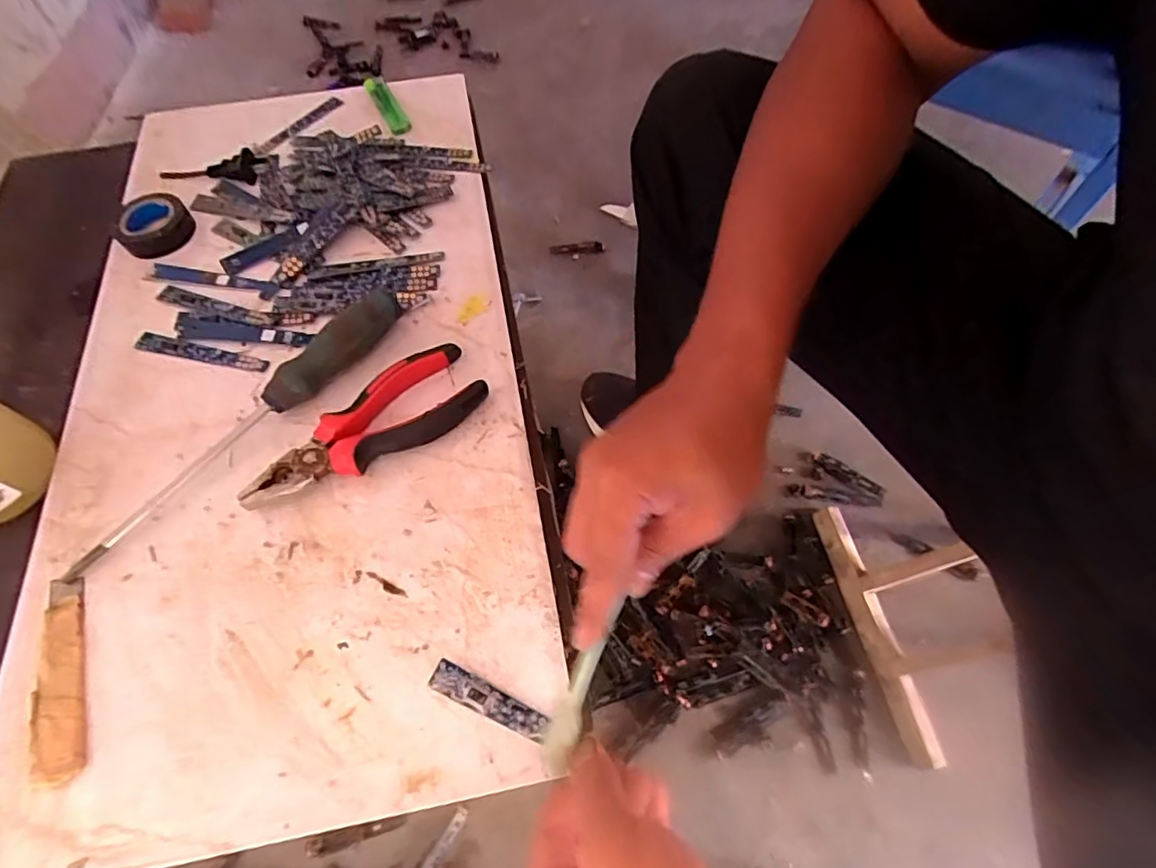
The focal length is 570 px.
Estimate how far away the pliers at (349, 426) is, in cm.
36.2
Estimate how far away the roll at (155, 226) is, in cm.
45.6
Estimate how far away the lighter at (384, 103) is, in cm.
52.7
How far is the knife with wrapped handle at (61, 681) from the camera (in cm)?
30.5
